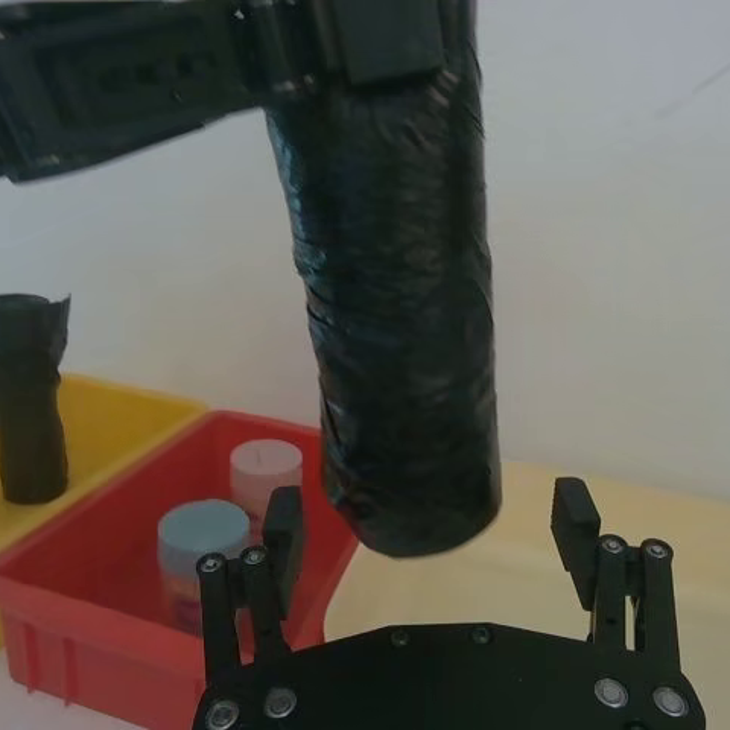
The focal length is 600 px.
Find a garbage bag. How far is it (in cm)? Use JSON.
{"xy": [396, 306], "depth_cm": 12.6}
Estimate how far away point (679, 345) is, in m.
0.452
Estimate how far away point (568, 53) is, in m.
0.398
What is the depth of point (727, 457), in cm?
46.7
